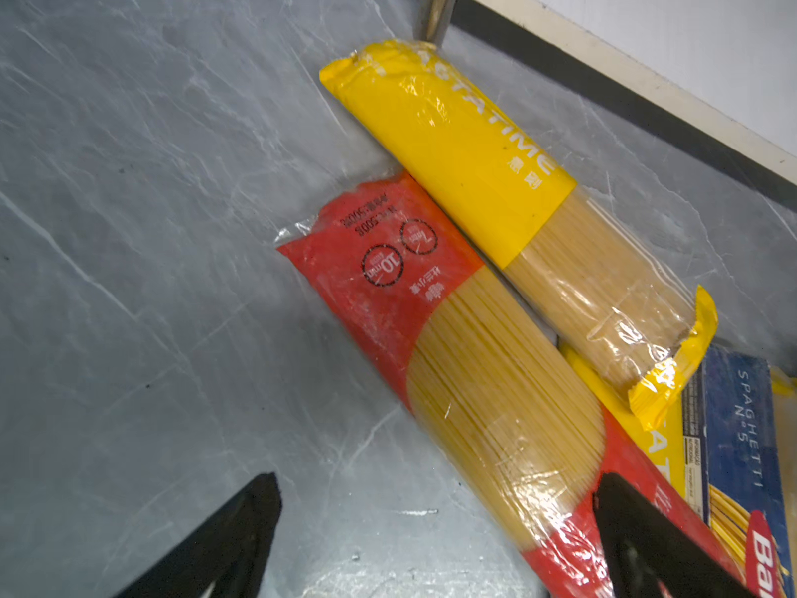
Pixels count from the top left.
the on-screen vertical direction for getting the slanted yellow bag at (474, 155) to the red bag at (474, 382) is down
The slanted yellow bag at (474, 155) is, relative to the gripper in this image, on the right.
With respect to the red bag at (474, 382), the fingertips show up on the left side of the frame.
